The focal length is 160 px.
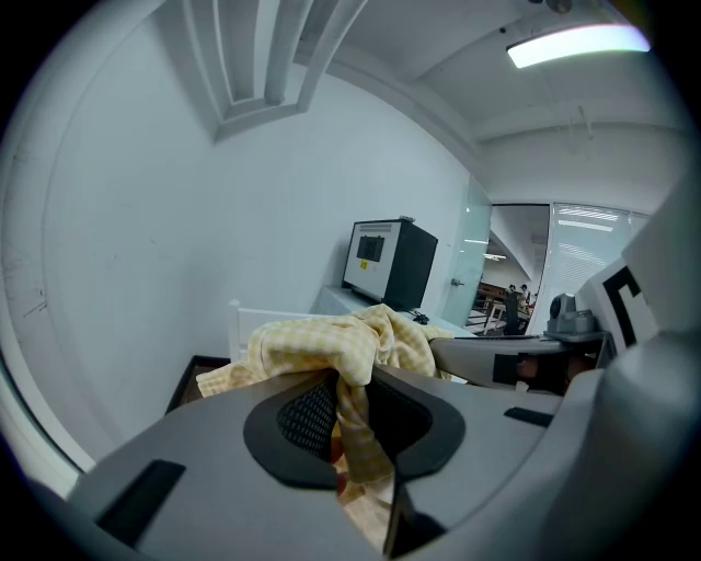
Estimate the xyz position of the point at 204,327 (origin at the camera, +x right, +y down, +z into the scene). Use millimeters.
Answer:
(-1036, 320, 928)

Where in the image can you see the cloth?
[330, 352]

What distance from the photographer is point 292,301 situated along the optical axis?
1.17 metres

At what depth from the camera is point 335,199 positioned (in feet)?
3.69

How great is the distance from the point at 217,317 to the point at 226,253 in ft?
1.48

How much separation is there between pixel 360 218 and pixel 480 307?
4.07 m

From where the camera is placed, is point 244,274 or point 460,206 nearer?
point 244,274

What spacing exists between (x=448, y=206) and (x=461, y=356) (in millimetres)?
2040

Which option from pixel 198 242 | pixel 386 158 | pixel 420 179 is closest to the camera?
pixel 198 242

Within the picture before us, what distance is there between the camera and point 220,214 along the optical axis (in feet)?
2.78

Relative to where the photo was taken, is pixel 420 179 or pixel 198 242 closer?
pixel 198 242

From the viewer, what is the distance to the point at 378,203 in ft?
4.14

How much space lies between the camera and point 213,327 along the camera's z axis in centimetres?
95.7

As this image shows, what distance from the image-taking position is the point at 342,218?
1.18 m

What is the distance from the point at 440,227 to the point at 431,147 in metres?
0.89

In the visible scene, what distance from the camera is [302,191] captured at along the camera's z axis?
102.2 centimetres

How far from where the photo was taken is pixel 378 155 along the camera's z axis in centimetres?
116.7

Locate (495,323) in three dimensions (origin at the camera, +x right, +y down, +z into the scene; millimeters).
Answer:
(3779, 1087, 3416)
